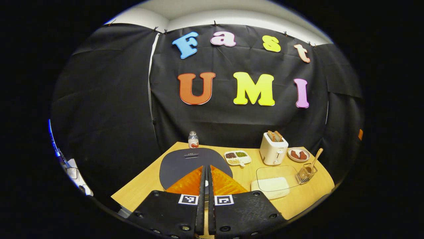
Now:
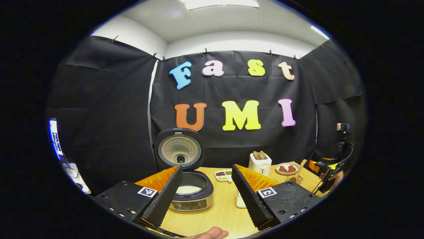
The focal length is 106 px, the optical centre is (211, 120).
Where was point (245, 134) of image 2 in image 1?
[258, 111]
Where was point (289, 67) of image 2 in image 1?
[305, 51]
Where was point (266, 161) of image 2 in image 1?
[283, 144]
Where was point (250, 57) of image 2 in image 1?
[265, 33]
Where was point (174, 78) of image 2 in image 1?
[177, 48]
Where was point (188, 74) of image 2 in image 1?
[195, 43]
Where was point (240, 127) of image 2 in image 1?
[253, 102]
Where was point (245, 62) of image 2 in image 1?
[259, 36]
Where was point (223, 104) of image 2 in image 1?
[235, 75]
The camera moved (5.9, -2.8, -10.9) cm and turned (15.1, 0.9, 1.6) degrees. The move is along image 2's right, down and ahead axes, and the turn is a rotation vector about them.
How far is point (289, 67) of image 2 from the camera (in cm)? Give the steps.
Match in image 1: (305, 51)
Lens distortion: too large to triangulate
Depth by eye ~ 81.9 cm
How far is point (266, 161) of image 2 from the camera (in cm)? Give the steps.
Match in image 1: (283, 144)
Lens distortion: too large to triangulate
Depth by eye ~ 53.7 cm
